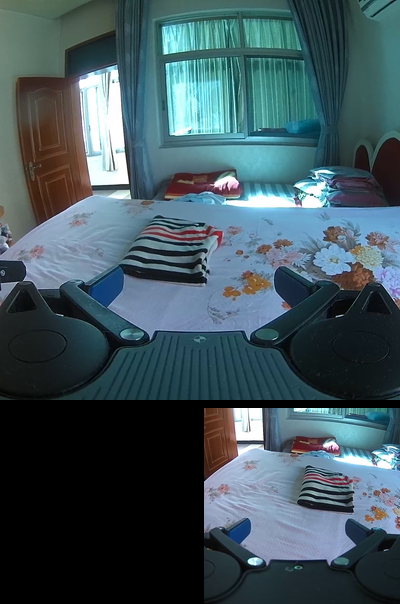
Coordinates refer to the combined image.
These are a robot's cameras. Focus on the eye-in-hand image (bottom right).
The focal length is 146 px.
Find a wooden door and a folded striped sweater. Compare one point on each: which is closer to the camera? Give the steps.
Wooden door: at (212, 419), depth ≈ 191.5 cm
Folded striped sweater: at (326, 490), depth ≈ 57.3 cm
Depths: 57.3 < 191.5
Closer to the camera: folded striped sweater
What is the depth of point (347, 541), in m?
0.411
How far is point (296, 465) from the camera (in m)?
0.849
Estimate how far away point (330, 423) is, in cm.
205.7
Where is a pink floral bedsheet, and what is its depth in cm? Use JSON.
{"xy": [267, 493], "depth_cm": 60.9}
